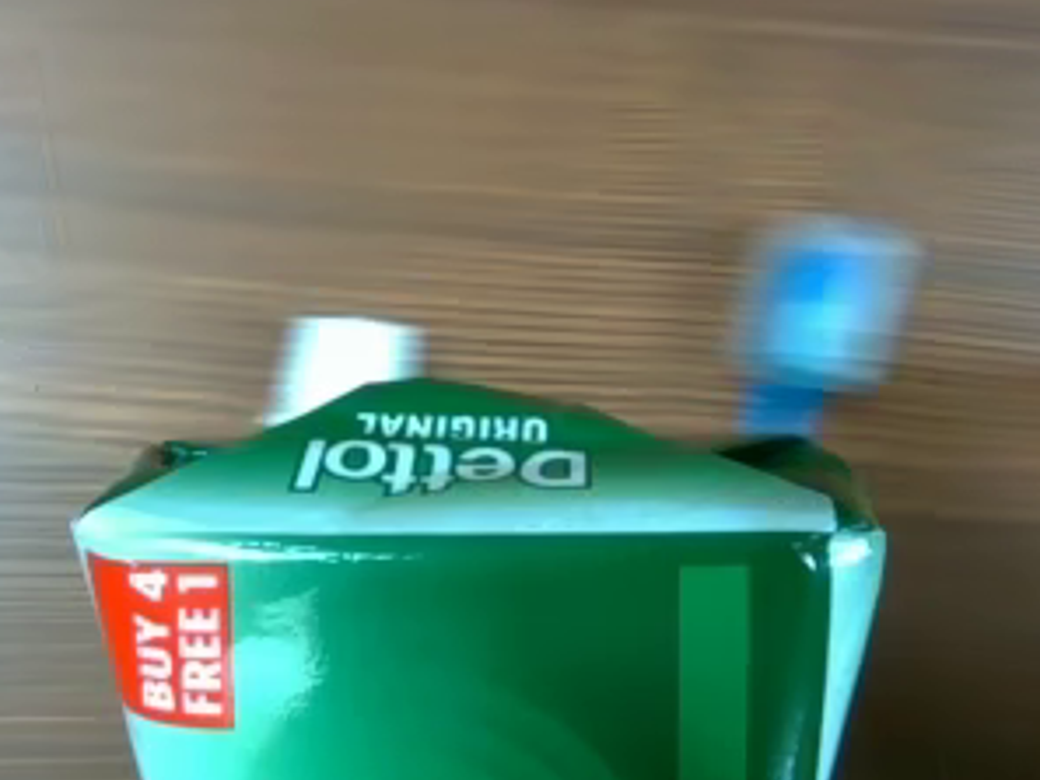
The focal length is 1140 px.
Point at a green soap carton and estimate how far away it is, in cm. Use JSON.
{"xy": [481, 617], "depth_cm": 6.5}
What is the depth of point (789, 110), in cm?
25.0
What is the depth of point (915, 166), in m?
0.255
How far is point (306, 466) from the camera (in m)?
0.071
